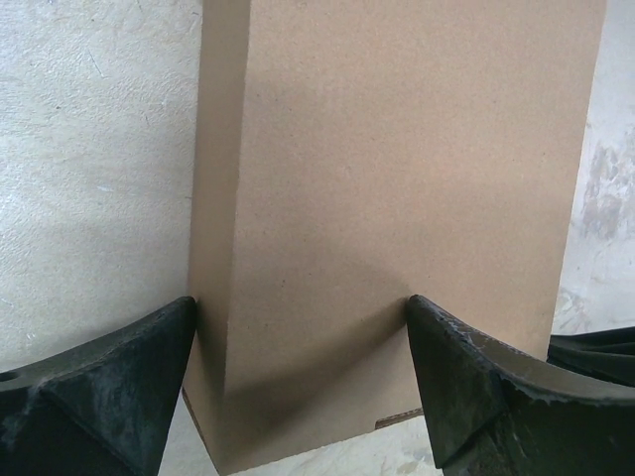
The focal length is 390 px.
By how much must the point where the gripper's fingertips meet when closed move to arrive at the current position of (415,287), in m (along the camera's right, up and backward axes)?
(0.044, 0.007, -0.003)

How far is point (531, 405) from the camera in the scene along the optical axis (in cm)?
6.4

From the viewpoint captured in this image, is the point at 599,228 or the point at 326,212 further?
the point at 599,228

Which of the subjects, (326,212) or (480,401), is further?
(326,212)

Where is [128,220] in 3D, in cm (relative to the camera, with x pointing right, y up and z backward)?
(-7.6, 0.8, -15.1)

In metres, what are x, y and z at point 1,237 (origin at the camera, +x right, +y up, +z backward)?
(-0.110, 0.001, -0.131)

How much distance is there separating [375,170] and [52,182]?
115 mm

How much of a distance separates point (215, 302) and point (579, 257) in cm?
33.9

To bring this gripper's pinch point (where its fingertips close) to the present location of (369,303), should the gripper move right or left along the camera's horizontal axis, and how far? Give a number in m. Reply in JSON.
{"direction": "right", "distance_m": 0.025}

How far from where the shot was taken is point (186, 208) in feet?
0.529

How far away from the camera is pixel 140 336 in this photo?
0.101m

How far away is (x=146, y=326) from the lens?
108 millimetres

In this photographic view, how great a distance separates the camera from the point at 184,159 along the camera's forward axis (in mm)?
158

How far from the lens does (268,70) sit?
109 millimetres

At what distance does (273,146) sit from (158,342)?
0.067 m

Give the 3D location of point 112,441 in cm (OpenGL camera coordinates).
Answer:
(-4.8, -4.6, -8.7)

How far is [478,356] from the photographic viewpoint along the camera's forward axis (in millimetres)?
87

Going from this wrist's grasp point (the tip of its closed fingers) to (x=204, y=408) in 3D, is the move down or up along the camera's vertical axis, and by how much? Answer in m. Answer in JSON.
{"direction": "down", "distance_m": 0.035}

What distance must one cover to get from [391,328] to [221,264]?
69mm

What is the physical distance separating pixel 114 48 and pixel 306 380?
5.44 inches

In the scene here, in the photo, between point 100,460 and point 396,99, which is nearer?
point 100,460

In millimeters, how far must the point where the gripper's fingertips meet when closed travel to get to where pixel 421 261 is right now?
50

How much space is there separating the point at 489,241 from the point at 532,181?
0.036 m

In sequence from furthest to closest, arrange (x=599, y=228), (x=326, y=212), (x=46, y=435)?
(x=599, y=228)
(x=326, y=212)
(x=46, y=435)

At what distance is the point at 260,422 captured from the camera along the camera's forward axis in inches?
5.03

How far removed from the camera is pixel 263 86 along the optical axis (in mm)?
109

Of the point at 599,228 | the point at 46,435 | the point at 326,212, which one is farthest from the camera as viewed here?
the point at 599,228
